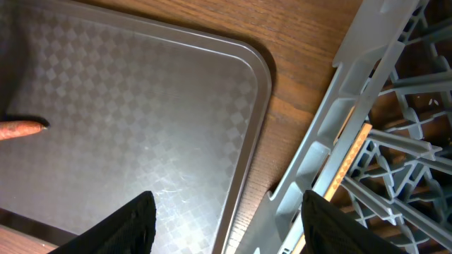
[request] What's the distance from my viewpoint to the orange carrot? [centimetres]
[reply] 28.2
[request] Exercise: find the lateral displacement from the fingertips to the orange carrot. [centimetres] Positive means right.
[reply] -25.8
